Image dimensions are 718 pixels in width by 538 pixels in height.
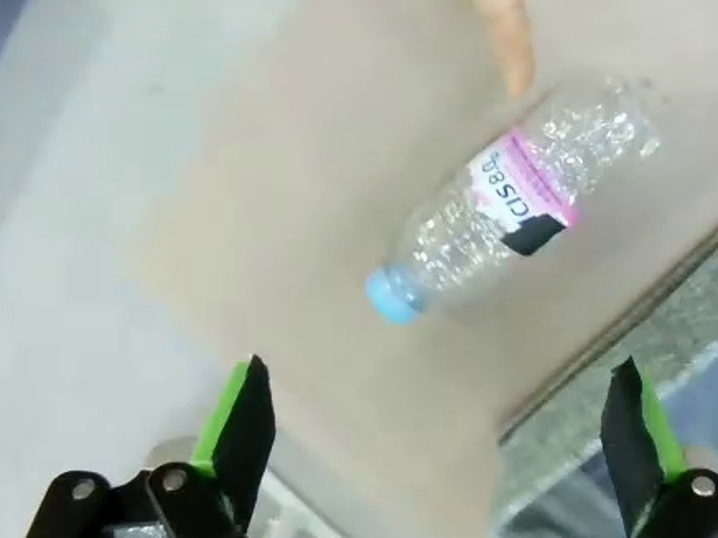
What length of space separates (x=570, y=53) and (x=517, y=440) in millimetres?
213

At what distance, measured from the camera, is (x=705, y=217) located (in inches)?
11.16

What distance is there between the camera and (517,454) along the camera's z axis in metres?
0.306

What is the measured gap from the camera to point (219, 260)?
15.18 inches

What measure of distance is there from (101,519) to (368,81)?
0.905 feet

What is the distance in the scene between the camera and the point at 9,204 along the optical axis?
5.456 ft

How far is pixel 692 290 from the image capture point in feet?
0.863

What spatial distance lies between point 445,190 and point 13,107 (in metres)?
1.724

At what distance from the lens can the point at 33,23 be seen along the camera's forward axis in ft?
4.778

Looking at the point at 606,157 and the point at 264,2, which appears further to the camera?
the point at 264,2

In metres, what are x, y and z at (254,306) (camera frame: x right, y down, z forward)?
(-0.068, 0.025, 0.387)

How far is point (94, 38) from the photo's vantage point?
1.393m

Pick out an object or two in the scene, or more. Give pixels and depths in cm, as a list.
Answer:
- grey woven fabric basket (676, 323): 25.5 cm
- beige desk (290, 157): 34.9 cm

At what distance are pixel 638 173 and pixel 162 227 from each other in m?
0.300

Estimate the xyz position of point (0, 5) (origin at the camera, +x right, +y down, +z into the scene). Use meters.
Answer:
(-1.122, -0.778, 1.486)

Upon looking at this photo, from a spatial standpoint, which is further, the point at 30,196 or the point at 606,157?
the point at 30,196

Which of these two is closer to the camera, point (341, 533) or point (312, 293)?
point (312, 293)

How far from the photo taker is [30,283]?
171.9 centimetres
